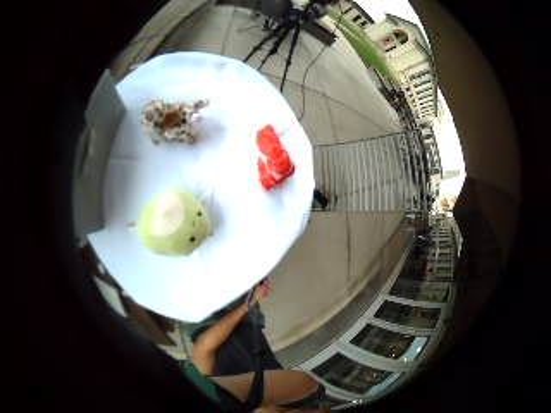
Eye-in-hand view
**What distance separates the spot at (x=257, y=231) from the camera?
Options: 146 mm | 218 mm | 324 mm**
324 mm

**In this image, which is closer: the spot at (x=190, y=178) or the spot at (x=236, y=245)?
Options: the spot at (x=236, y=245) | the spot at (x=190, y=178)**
the spot at (x=190, y=178)

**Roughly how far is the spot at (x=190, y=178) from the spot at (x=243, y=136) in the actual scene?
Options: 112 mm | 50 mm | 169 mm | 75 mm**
169 mm

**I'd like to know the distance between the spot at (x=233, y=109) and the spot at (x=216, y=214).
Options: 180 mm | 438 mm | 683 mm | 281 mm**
281 mm

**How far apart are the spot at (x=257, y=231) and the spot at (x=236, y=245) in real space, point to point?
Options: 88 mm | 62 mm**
62 mm

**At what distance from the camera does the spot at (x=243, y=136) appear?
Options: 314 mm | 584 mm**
314 mm

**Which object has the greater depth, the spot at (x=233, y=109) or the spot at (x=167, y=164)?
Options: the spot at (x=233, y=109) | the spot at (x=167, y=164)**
the spot at (x=233, y=109)

